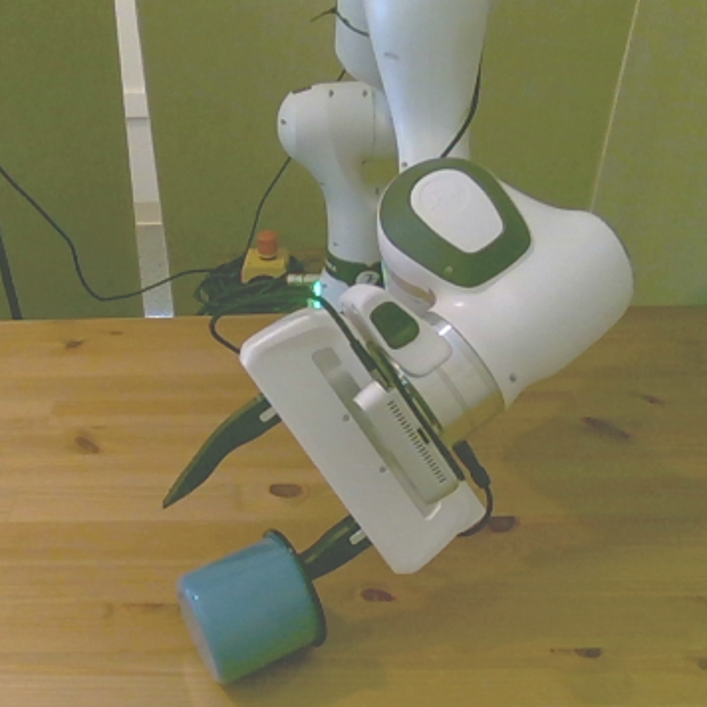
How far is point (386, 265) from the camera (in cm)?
56.3
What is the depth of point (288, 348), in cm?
51.0
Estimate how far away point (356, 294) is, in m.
0.504
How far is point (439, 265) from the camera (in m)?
0.517
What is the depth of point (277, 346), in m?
0.508
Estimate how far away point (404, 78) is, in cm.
65.7
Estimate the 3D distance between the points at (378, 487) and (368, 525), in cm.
2.7
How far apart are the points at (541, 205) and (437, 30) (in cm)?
18.5
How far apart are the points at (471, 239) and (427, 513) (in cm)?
18.7
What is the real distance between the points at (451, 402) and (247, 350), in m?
0.135
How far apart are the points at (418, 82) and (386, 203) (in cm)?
17.5
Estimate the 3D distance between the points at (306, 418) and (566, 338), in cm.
17.5
